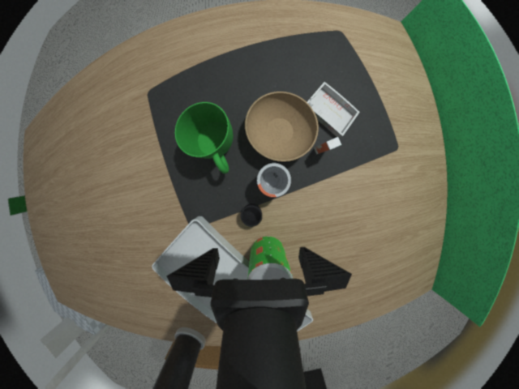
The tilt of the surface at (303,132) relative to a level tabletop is 44 deg.
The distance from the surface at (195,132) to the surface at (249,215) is 19 centimetres.
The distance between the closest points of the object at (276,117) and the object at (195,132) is 2 centimetres.
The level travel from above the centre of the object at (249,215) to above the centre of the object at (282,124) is 16 centimetres.
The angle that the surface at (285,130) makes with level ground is 0 deg.
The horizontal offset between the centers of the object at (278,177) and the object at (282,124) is 9 centimetres.
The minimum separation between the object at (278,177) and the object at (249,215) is 3 centimetres.
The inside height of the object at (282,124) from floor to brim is 5 centimetres.
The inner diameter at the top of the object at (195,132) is 8 centimetres.
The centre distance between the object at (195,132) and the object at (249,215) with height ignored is 16 centimetres.
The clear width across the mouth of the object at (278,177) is 4 centimetres.
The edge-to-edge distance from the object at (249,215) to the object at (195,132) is 7 centimetres.
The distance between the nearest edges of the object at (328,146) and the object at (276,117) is 1 centimetre.
